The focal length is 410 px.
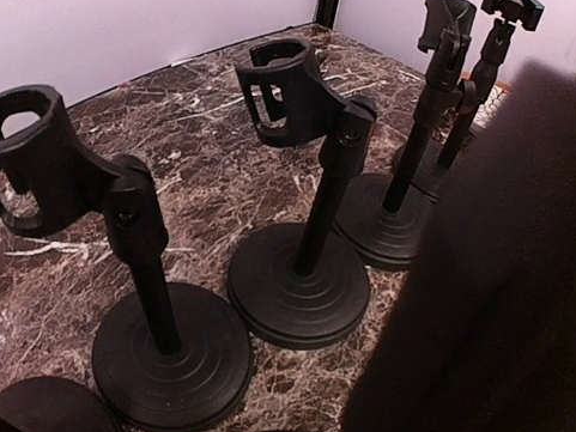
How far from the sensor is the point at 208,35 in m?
0.607

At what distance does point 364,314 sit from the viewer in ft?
1.020

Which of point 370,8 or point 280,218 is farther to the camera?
point 370,8

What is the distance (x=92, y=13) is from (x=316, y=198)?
15.83 inches

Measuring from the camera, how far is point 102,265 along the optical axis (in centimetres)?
30.8

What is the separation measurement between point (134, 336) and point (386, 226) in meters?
0.225

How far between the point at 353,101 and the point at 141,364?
201mm

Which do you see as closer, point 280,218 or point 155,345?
point 155,345

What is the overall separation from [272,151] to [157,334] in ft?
0.845

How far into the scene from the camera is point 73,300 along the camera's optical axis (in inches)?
11.09

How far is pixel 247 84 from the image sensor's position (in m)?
0.183

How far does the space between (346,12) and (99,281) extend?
719 millimetres

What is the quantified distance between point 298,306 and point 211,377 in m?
0.080

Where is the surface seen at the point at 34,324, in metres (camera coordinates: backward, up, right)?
(-0.262, -0.080, -0.192)

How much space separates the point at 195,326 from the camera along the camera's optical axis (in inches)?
10.49

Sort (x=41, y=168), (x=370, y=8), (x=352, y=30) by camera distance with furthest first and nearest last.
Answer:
(x=352, y=30) > (x=370, y=8) > (x=41, y=168)

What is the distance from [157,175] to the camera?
387 mm

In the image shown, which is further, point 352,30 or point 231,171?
point 352,30

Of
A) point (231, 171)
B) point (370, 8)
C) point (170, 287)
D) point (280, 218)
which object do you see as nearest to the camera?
point (170, 287)

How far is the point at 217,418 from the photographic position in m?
0.233

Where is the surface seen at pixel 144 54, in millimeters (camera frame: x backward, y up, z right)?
(-534, 232, -205)

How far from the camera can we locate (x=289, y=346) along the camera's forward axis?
11.02 inches

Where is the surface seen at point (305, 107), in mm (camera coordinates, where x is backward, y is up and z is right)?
(-192, 52, 8)
